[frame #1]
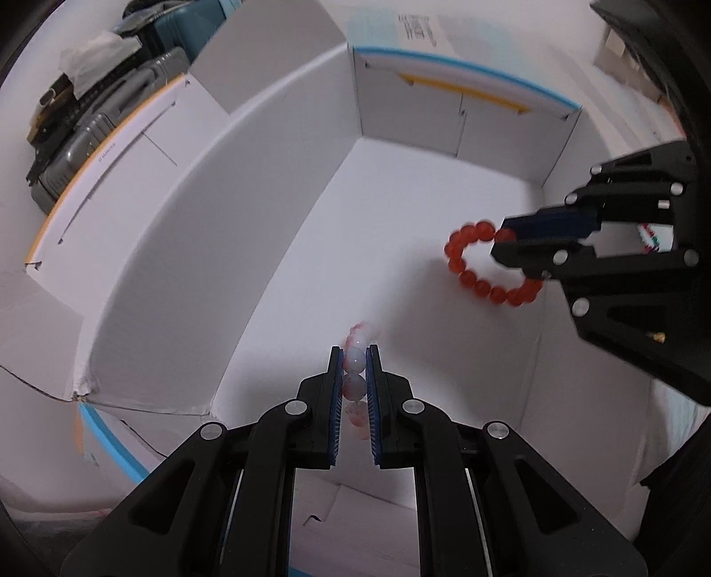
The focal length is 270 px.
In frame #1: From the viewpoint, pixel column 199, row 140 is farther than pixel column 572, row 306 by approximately 21 cm.
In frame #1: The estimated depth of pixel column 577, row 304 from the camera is 7 cm.
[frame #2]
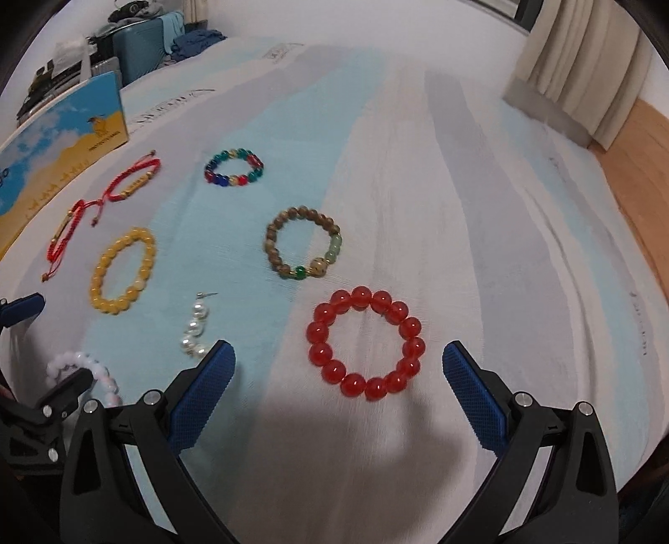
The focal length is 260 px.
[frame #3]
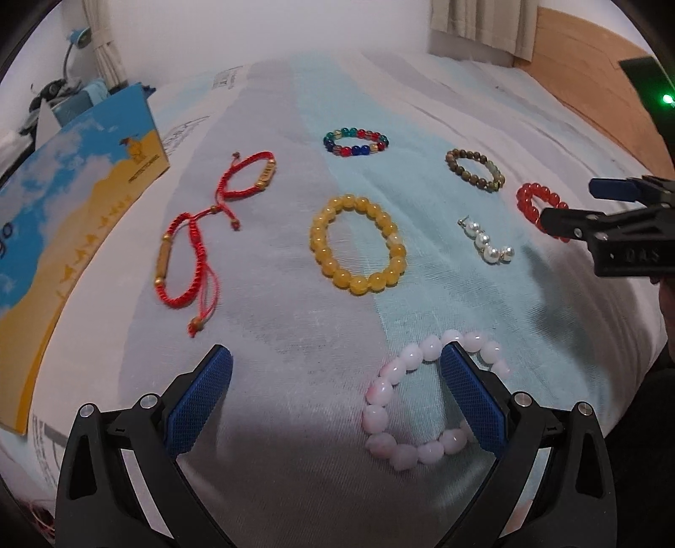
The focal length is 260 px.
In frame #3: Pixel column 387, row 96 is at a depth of 40 cm.
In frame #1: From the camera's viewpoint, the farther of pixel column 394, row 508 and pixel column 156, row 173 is pixel column 156, row 173.
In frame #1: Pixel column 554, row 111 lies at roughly 15 cm from the camera.
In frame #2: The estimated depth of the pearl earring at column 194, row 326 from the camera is 14 cm.
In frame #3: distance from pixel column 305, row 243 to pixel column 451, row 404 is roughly 12 cm
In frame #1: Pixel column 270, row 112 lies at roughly 14 cm from the camera.
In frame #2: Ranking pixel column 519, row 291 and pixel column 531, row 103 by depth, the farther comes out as pixel column 531, row 103.
